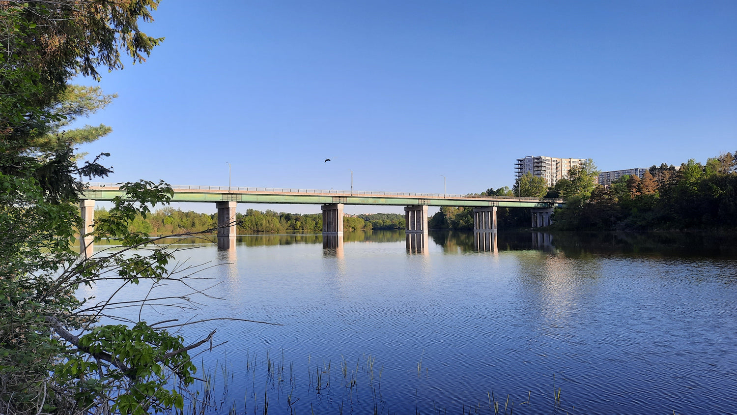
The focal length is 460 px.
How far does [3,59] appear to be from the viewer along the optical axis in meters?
7.66

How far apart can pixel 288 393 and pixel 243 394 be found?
126 cm

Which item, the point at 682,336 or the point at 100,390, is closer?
the point at 100,390

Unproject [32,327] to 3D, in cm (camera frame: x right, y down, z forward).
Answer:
(-497, 177, 673)

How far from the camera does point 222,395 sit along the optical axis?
12.8 metres

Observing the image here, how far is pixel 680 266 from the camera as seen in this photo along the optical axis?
38250 mm

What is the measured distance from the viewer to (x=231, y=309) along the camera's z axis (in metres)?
23.5

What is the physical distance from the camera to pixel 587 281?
105 ft

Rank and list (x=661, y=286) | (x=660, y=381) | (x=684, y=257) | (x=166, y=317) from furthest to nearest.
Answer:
(x=684, y=257) > (x=661, y=286) > (x=166, y=317) > (x=660, y=381)

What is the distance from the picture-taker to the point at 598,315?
21.2 meters

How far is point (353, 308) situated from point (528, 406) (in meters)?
13.5

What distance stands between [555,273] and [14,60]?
36735 mm

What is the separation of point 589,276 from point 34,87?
117 feet

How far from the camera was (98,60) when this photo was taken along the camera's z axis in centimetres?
1644

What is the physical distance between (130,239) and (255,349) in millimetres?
9669

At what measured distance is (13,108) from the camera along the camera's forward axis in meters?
8.01

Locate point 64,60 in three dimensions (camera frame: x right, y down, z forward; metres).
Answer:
(-9.83, -4.74, 14.70)

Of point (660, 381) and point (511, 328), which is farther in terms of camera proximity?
point (511, 328)

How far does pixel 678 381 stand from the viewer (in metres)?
12.8

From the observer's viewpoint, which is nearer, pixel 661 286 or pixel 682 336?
pixel 682 336

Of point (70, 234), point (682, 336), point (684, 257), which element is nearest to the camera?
point (70, 234)

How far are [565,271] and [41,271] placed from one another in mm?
42756

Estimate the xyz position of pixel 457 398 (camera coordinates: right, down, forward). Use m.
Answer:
(2.39, 5.11, 12.17)
